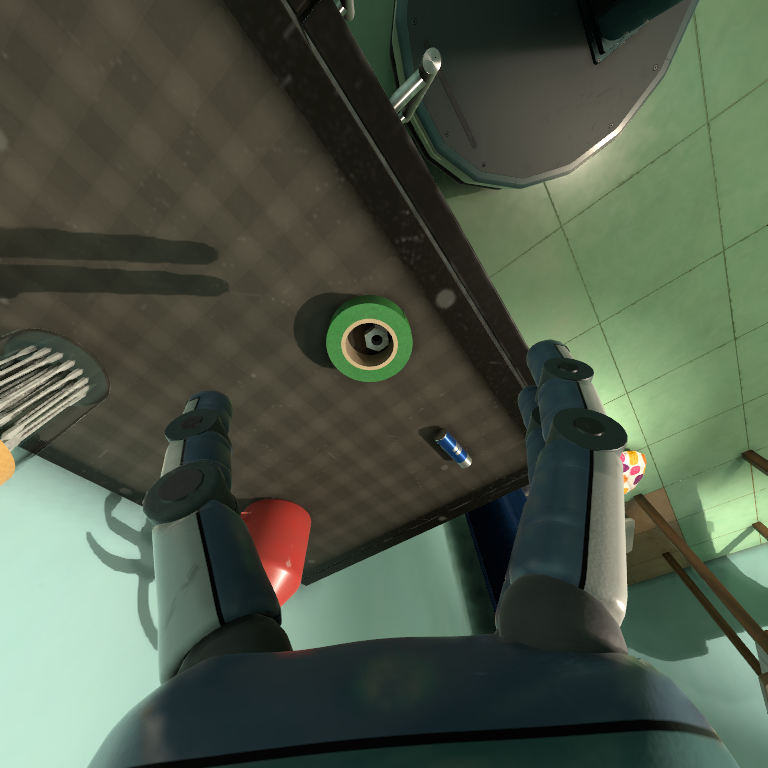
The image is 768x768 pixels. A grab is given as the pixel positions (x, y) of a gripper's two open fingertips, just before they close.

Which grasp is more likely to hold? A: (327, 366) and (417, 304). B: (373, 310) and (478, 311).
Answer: A

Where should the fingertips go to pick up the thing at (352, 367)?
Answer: [[315, 336], [424, 336]]

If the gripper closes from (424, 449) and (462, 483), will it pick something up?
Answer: No

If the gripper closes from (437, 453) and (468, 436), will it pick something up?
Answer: Yes

